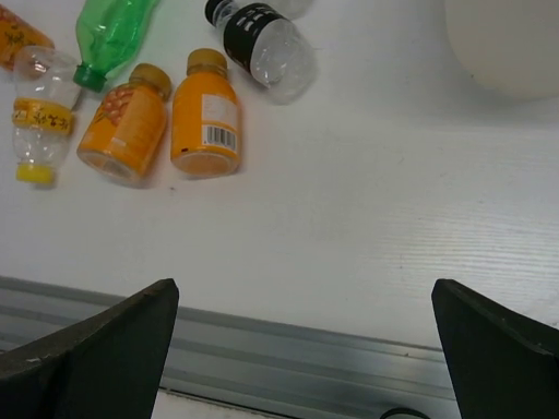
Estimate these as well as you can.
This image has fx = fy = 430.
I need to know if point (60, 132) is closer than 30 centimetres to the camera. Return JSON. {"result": false}
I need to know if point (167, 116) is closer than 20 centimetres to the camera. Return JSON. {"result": false}
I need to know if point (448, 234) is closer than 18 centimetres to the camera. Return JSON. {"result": false}
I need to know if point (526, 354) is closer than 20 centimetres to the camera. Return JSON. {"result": true}
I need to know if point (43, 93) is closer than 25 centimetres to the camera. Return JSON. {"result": false}
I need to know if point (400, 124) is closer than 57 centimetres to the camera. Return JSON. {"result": true}
